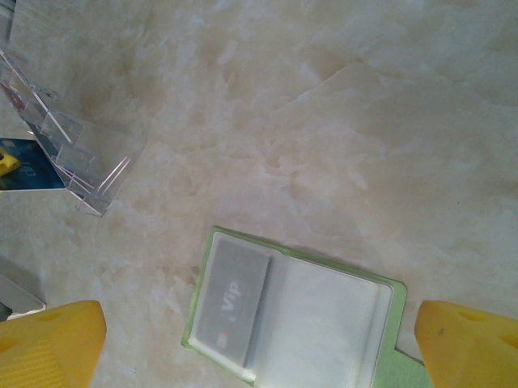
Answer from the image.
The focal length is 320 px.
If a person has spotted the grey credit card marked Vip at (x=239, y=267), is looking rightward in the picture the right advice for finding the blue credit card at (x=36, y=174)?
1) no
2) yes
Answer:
1
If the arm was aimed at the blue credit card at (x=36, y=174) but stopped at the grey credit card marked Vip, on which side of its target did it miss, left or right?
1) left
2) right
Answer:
2
